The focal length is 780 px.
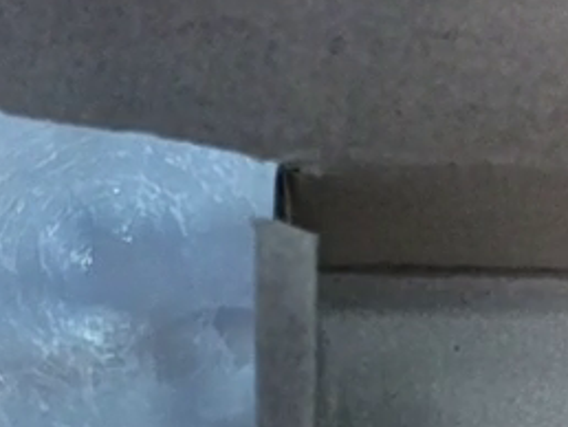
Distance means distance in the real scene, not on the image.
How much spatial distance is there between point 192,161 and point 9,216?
34 mm

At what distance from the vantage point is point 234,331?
13.3cm

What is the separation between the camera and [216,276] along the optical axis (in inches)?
5.30

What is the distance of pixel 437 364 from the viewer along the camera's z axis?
11.7 centimetres

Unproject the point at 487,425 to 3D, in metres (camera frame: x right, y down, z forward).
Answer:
(0.032, 0.033, 0.115)

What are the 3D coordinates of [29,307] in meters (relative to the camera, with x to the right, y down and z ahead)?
(-0.044, 0.016, 0.130)

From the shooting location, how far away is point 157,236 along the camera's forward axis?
0.135 metres

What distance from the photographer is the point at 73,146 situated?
137 mm

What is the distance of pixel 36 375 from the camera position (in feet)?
0.419

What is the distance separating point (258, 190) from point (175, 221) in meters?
0.016

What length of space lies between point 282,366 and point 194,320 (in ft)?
0.219

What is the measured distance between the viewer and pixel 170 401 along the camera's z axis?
0.129m

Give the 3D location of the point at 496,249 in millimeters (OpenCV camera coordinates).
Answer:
(33, 5, 118)

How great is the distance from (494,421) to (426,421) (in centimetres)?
1.1

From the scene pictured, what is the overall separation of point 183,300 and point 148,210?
0.017 meters

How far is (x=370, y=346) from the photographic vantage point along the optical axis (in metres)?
0.117

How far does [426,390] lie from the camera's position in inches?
4.56
